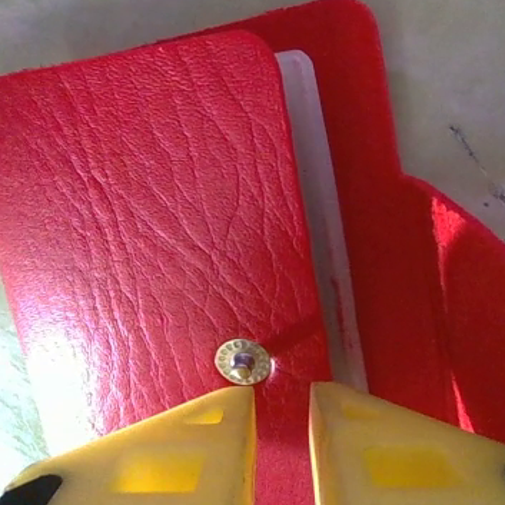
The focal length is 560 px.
From the hand camera's perspective, the card holder near (140, 222) is offset from the gripper centerline by 2.9 centimeters up.
Along the gripper's pointing direction, the card holder near (140, 222) lies ahead of the fingertips by 1.4 centimeters.
To reach the card holder near (140, 222), the hand has to go left.
